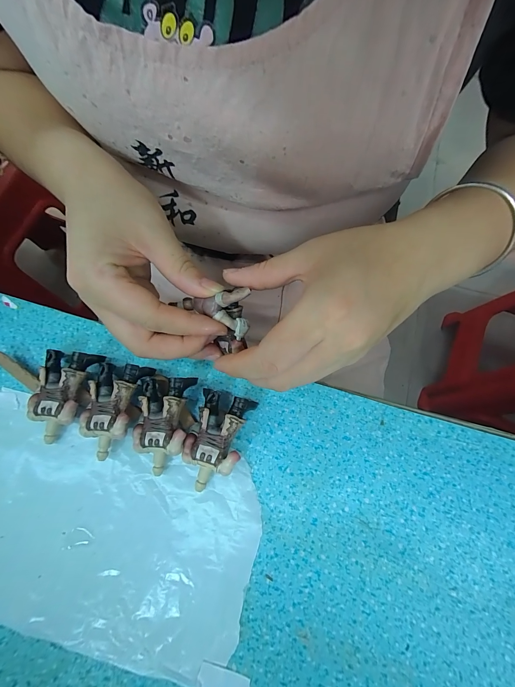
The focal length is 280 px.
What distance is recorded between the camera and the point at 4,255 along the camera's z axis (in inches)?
24.27

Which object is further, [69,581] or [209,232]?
[209,232]

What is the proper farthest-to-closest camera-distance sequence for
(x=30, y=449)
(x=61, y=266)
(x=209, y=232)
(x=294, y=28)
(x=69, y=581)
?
(x=61, y=266) > (x=209, y=232) > (x=30, y=449) > (x=69, y=581) > (x=294, y=28)

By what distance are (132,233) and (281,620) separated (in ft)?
0.76

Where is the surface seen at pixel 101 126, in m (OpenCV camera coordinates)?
(-0.096, -0.134, 0.176)

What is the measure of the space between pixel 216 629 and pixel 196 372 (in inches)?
5.78

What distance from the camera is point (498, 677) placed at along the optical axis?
15.3cm

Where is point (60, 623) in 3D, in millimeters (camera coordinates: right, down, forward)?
(-109, 155, 158)

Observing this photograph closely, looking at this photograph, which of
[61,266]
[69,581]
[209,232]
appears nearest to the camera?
[69,581]

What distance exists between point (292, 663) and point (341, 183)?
0.28 meters

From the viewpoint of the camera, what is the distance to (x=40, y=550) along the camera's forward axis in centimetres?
16.7

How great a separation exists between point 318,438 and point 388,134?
0.599 ft

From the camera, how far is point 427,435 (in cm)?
19.4

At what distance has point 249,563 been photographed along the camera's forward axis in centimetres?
16.8

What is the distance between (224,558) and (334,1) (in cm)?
27.5

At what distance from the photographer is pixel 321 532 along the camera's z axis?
6.80 inches

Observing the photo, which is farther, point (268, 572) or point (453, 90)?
point (268, 572)

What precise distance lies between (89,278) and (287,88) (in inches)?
5.34

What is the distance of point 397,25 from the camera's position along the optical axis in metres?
0.12

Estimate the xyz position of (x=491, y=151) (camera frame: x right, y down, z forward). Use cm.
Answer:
(19.2, -15.7, 23.3)

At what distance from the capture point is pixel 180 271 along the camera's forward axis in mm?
170

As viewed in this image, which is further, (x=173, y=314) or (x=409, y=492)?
(x=409, y=492)

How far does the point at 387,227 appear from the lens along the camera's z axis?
16.0 centimetres
